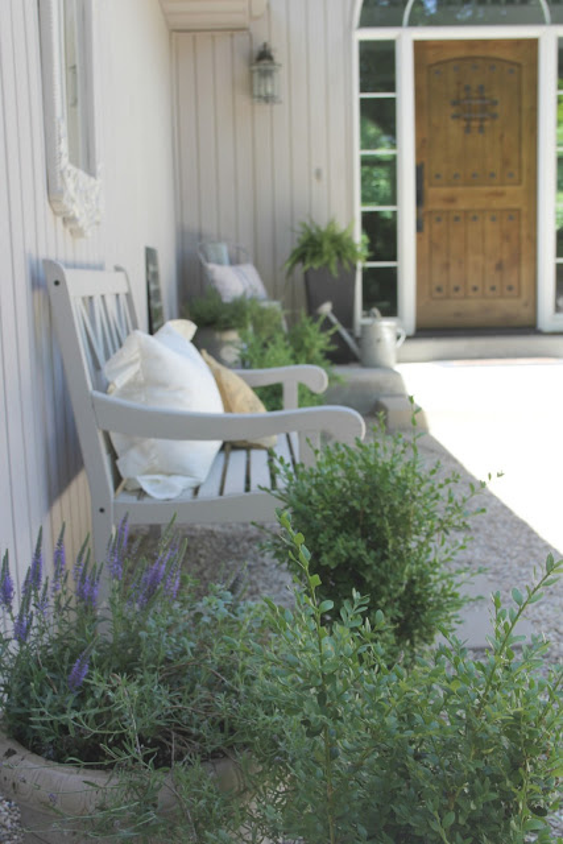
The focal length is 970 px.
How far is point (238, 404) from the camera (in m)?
3.330
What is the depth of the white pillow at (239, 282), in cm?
631.6
